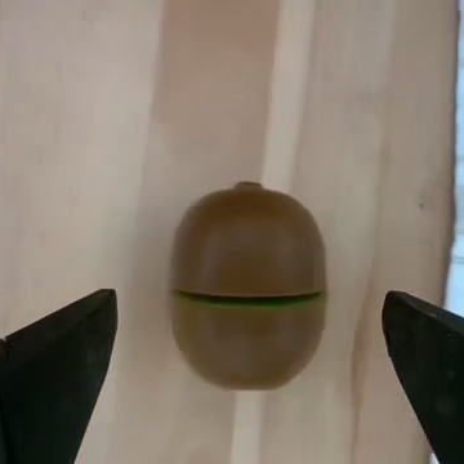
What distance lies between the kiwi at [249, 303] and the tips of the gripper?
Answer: 0.5 cm
